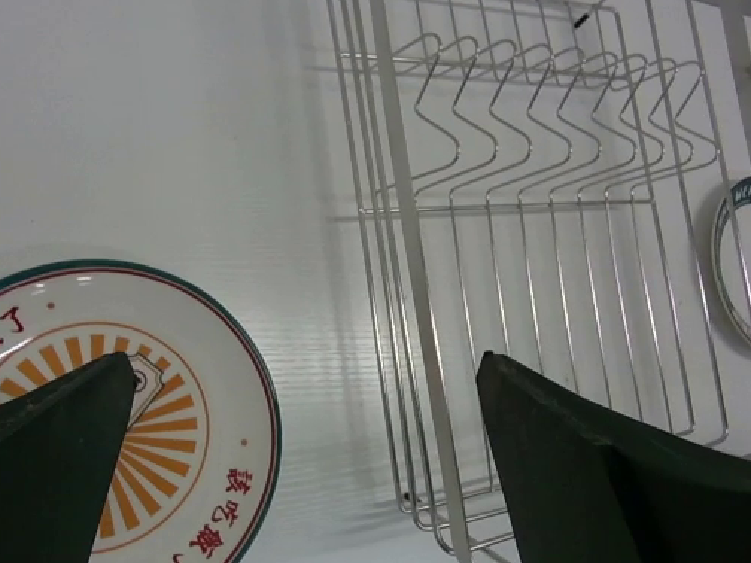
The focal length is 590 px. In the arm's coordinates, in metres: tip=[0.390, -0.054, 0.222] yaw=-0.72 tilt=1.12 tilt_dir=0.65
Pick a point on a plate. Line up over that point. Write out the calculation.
Plate: pixel (195, 474)
Where the gripper would land: (178, 394)
Gap right in the picture ≈ 0.013 m
Gap up in the picture ≈ -0.045 m
Picture right, in the arm's axes = (cos(yaw), sin(yaw)) = (cos(-0.72), sin(-0.72)) = (0.752, -0.659)
Picture up, in the arm's axes = (-sin(yaw), cos(yaw)) = (0.659, 0.752)
Move = gap right × picture right + gap up × picture up = 0.013 × (0.752, -0.659) + (-0.045) × (0.659, 0.752) = (-0.020, -0.042) m
New position = tip + move = (0.390, -0.054) + (-0.020, -0.042) = (0.370, -0.096) m
Length of the move = √((-0.020)² + (-0.042)²) = 0.047 m
Lined up already (within 0.02 m)? 0.047 ≥ 0.02, so no
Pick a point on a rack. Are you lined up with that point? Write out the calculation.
Rack: pixel (540, 172)
Where the gripper would land: (178, 394)
Gap right in the picture ≈ 0.281 m
Gap up in the picture ≈ 0.181 m
Picture right, in the arm's axes = (cos(yaw), sin(yaw)) = (cos(-0.72), sin(-0.72)) = (0.752, -0.659)
Picture up, in the arm's axes = (-sin(yaw), cos(yaw)) = (0.659, 0.752)
Move = gap right × picture right + gap up × picture up = 0.281 × (0.752, -0.659) + 0.181 × (0.659, 0.752) = (0.331, -0.049) m
New position = tip + move = (0.390, -0.054) + (0.331, -0.049) = (0.721, -0.103) m
Length of the move = √(0.331² + (-0.049)²) = 0.335 m
Lined up (within 0.02 m)? 0.335 ≥ 0.02, so no
